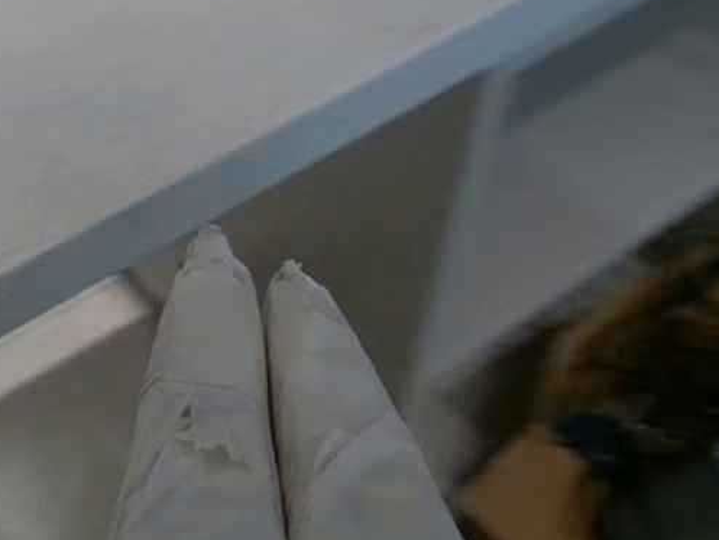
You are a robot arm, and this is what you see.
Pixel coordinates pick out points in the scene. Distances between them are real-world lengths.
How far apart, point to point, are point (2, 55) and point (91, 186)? 10 cm
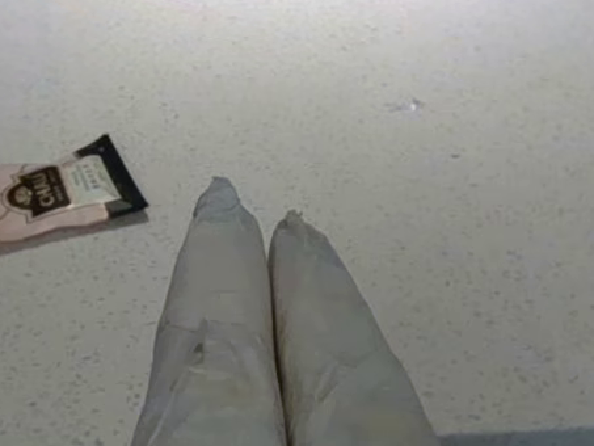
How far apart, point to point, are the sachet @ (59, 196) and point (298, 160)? 15 cm
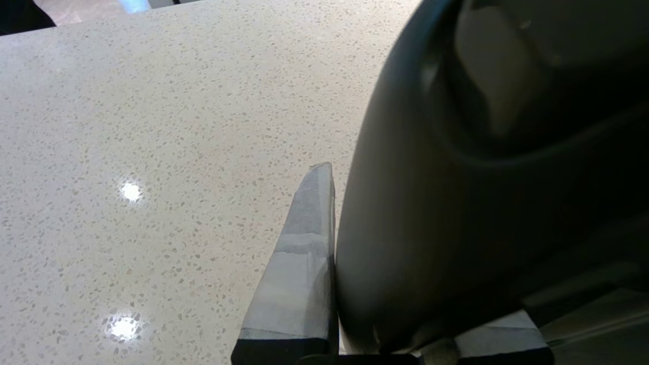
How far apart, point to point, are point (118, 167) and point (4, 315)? 14 cm
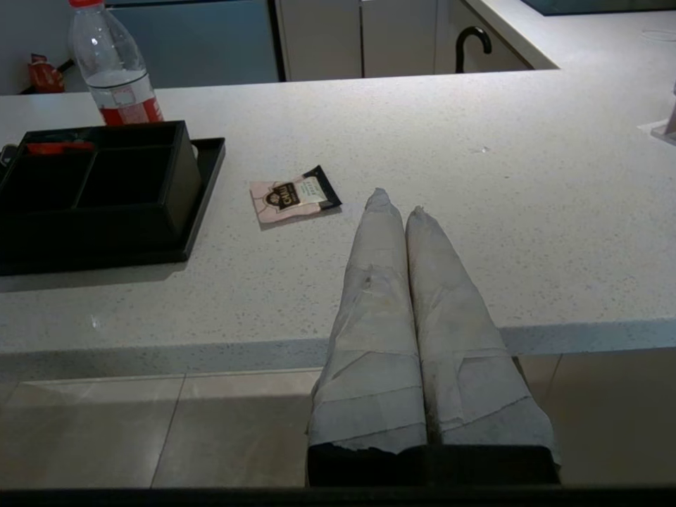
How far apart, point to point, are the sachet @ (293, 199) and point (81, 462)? 119 cm
